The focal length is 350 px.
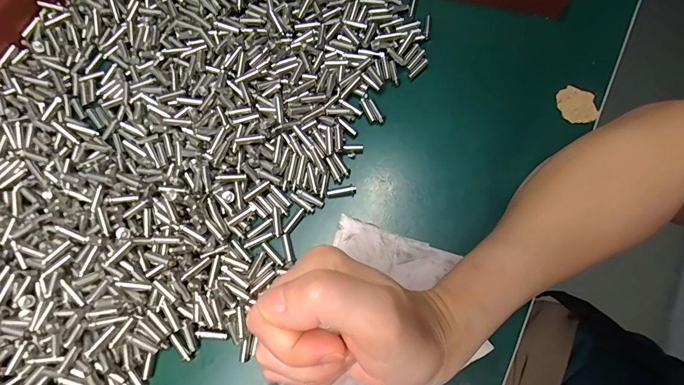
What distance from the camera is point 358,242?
23.6 cm

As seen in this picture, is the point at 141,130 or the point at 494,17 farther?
the point at 494,17

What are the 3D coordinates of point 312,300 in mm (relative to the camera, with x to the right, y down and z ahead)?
(-10, 38, 124)

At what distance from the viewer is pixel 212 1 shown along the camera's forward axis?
0.289 m

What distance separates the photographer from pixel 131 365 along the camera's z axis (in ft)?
0.713

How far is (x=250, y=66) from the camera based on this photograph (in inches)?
10.81

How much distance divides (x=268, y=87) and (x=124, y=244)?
0.487 ft

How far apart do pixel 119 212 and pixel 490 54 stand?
35.0 centimetres

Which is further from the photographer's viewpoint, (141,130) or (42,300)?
(141,130)

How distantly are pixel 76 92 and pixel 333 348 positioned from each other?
0.292m

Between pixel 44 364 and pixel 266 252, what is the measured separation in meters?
0.150

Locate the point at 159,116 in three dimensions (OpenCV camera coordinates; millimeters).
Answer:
(-137, -57, 262)

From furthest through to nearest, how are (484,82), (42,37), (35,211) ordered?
(484,82) → (42,37) → (35,211)

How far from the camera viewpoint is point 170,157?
25.9 centimetres

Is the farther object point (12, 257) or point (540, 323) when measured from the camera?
point (540, 323)

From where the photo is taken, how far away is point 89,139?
0.269 meters

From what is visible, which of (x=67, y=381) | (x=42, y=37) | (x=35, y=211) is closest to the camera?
(x=67, y=381)

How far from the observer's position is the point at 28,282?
0.753 feet

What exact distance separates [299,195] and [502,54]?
0.796ft

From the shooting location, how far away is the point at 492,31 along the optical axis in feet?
1.068

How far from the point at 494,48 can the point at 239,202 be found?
0.278 metres

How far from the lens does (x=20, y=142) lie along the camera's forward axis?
0.873 feet

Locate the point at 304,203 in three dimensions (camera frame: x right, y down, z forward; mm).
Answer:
(-27, 7, 246)
